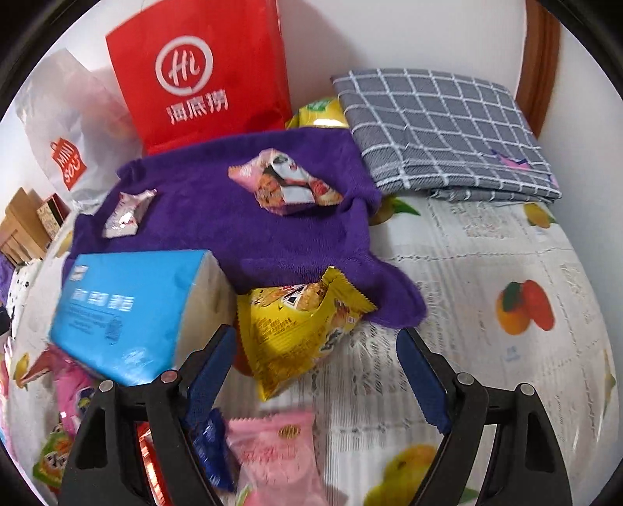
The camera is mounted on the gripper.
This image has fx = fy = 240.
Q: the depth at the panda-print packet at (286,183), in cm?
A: Around 18cm.
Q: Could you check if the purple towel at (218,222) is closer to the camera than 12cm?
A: No.
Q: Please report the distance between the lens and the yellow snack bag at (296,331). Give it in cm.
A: Around 12cm.
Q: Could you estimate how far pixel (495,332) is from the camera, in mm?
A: Around 138mm.
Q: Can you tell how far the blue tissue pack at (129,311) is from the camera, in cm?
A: Around 10cm.
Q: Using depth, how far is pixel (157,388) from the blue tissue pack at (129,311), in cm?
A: Around 7cm.
